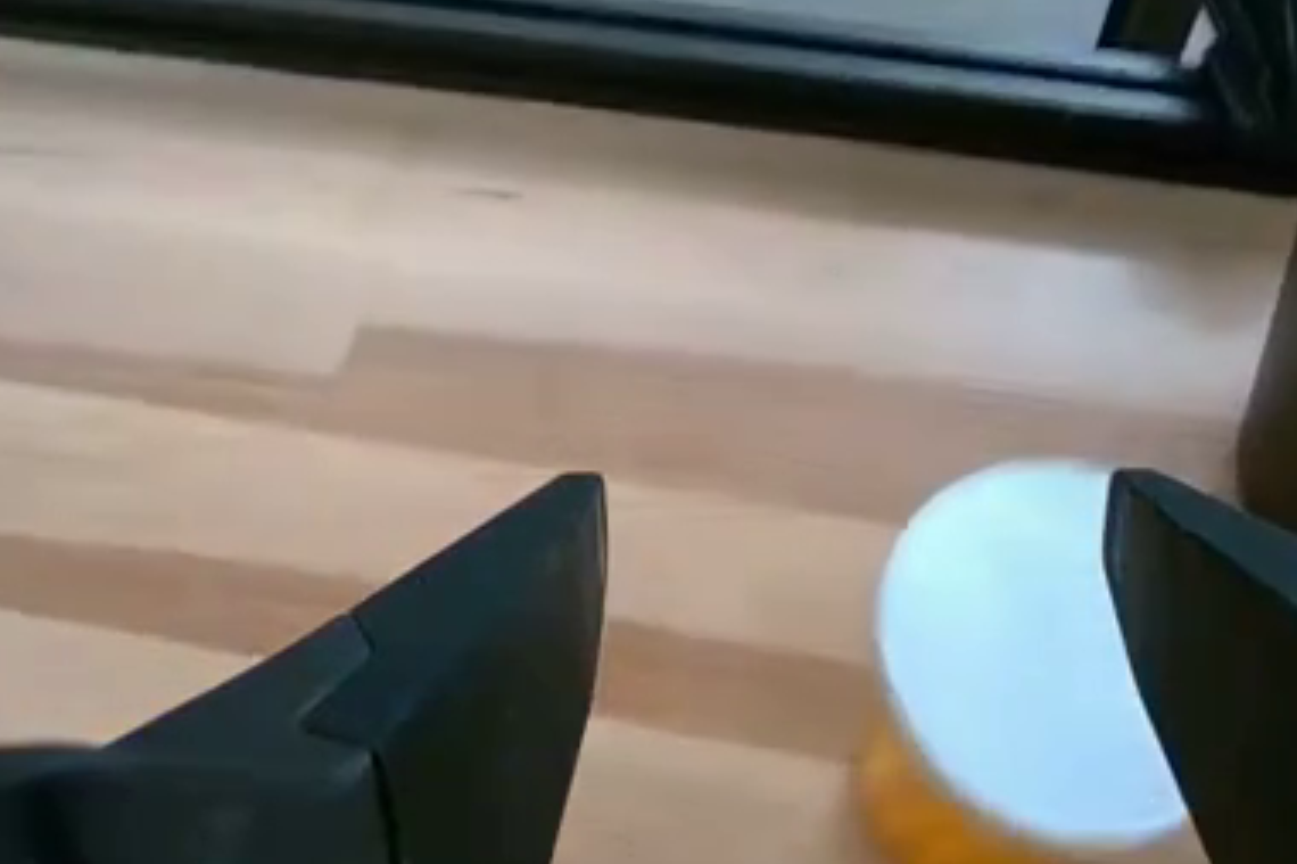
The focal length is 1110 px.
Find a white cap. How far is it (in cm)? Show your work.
Location: (1005, 667)
Endpoints: (976, 477), (1056, 847)
Apparent span = √((1056 − 976)² + (847 − 477)²) = 379 px
Actual span ≈ 4.3 cm
Distance = focal length × actual span / apparent span = 1110 × 4.3 / 379 = 12.6 cm
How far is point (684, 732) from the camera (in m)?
0.190
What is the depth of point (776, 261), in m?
0.252
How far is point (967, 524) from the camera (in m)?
0.137
